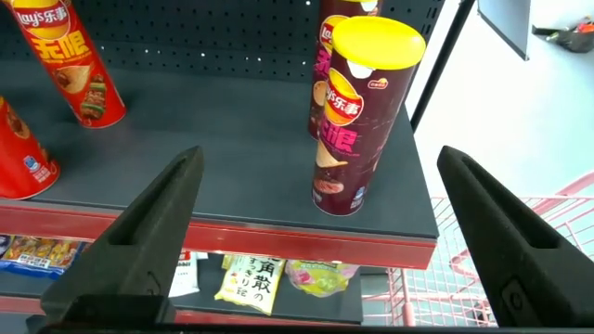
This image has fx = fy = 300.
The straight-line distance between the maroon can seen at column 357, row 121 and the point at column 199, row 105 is 13 inches.
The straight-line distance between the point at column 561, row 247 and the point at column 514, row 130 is 91 inches.
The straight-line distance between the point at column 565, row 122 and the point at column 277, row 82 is 92 inches.
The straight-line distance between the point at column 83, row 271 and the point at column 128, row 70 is 23 inches.
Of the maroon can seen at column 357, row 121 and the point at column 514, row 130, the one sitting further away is the point at column 514, row 130.
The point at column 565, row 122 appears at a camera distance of 79 inches.
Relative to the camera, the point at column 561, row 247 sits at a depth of 3 inches.
